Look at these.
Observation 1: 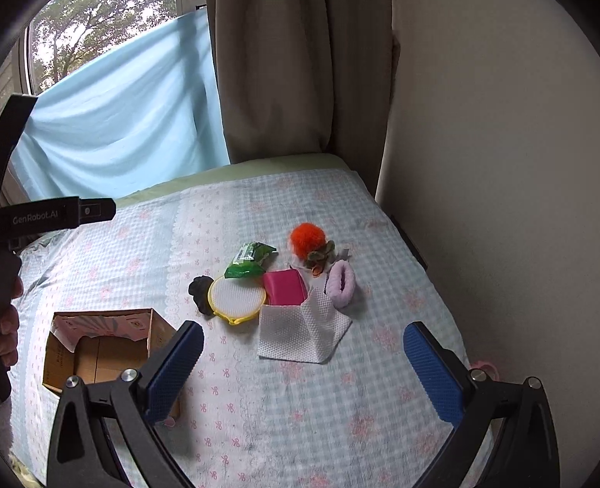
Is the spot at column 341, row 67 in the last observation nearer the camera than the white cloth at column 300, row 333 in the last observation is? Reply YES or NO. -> NO
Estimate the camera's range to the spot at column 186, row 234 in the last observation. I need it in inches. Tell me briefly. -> Somewhere near 22.0 inches.
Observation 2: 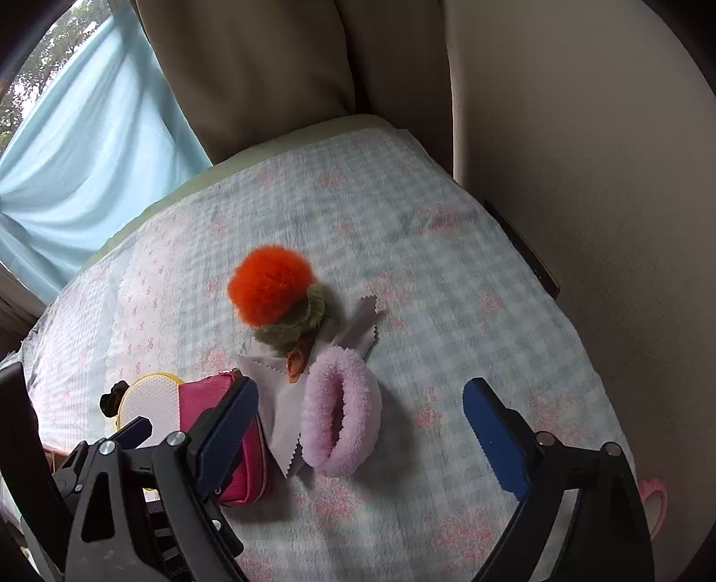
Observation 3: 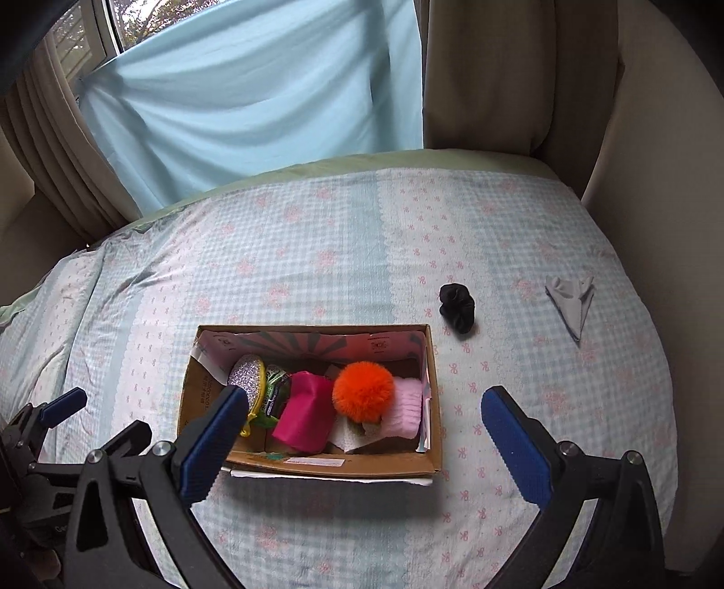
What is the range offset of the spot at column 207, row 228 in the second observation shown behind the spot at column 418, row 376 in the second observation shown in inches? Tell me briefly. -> It's 6.3 inches farther away.
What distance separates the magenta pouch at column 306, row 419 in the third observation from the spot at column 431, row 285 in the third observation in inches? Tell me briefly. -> Close to 11.4 inches.
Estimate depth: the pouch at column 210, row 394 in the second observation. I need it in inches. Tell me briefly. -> Somewhere near 6.9 inches.
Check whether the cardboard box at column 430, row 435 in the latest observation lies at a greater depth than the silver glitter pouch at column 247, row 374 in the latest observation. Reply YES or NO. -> NO
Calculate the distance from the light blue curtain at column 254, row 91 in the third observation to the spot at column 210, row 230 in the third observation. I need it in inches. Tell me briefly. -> Roughly 20.2 inches.
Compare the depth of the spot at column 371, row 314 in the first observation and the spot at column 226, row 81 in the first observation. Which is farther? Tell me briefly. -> The spot at column 226, row 81 in the first observation is further away.
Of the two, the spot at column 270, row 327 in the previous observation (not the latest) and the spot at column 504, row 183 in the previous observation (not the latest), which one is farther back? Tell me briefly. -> I'd go with the spot at column 504, row 183 in the previous observation (not the latest).
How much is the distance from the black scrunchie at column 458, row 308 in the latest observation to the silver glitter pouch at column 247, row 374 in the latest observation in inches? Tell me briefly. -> 12.5 inches or so.
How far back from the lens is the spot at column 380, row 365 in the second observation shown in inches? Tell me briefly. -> Close to 8.1 inches.
